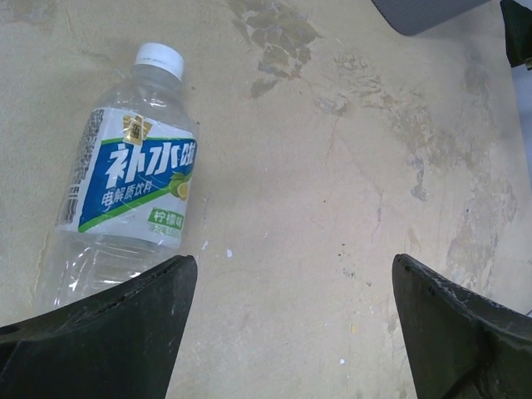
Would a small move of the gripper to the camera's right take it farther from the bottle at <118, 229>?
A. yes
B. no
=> A
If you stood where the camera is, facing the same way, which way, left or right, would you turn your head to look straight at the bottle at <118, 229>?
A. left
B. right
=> A
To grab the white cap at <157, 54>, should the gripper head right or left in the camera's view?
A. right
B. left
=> B
